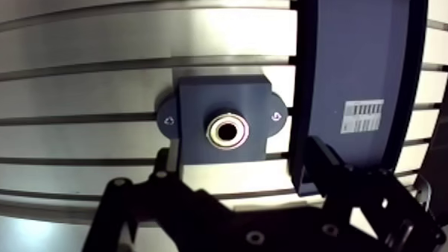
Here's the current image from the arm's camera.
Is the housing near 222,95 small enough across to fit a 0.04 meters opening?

no

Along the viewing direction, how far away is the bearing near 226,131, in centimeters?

23.7

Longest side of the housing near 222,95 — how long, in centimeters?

11.9

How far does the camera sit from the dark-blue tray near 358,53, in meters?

0.232

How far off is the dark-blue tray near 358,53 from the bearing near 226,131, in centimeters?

14.5

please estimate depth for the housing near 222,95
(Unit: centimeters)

22.7

